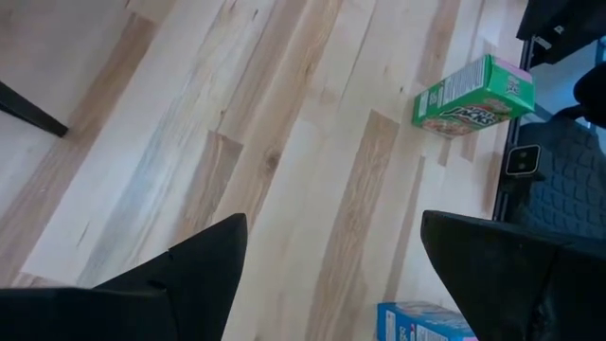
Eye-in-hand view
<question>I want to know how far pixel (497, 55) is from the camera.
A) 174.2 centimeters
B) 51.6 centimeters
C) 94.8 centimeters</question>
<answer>B)</answer>
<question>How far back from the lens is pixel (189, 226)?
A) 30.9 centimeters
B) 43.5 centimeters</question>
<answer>A)</answer>
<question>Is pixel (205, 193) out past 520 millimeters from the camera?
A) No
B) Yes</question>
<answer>A)</answer>
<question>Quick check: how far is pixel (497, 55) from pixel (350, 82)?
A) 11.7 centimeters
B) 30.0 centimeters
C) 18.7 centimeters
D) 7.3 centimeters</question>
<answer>B)</answer>
